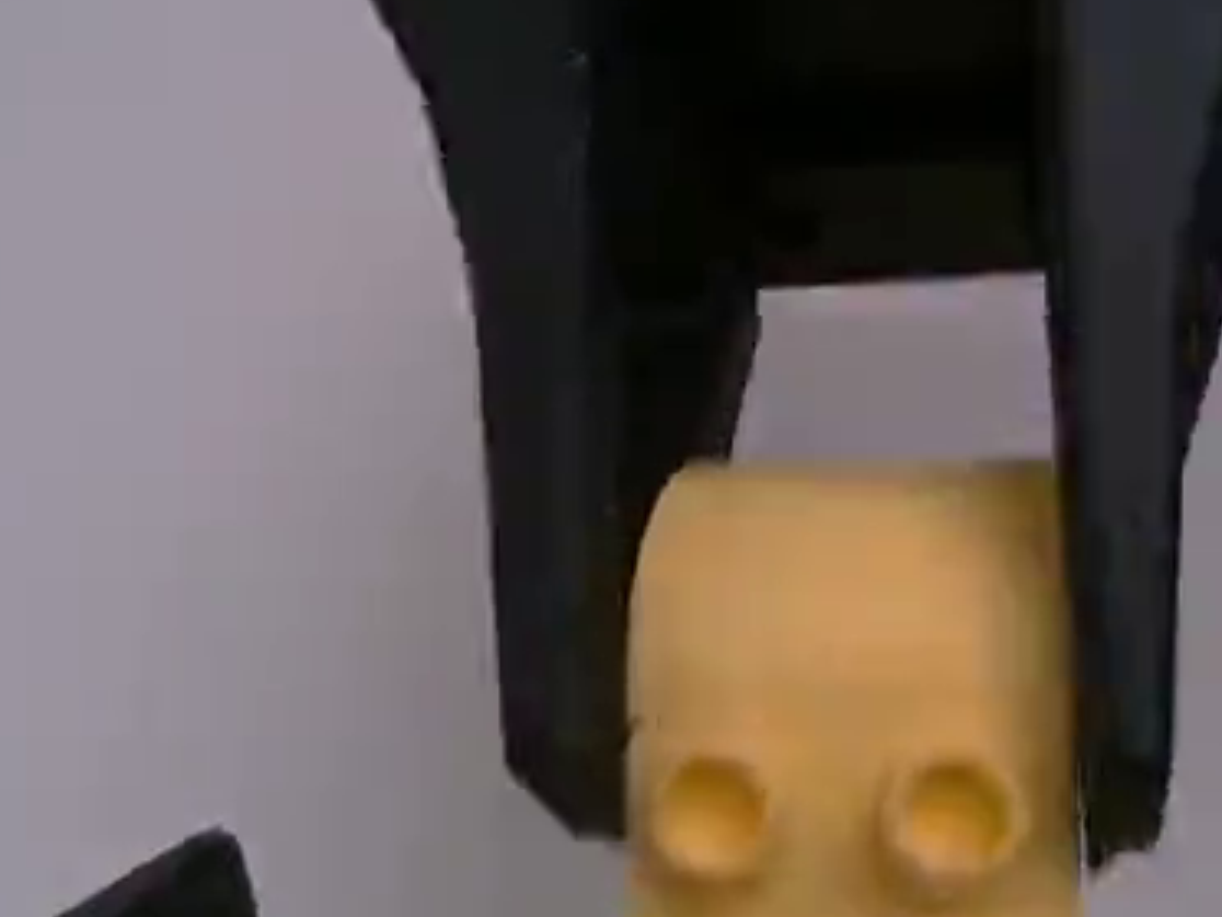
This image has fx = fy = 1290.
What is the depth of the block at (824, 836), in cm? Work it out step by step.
Real size ~ 2.8 cm
Edge pixels: (629, 839), (1076, 834)
Size in the image = sqrt((1076 - 629)**2 + (839 - 834)**2) = 447 px
Depth = focal length * real size / size in the image = 1290 * 2.8 / 447 = 8.1 cm
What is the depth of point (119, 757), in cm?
28.3
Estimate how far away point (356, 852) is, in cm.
27.8
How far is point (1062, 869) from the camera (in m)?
0.080
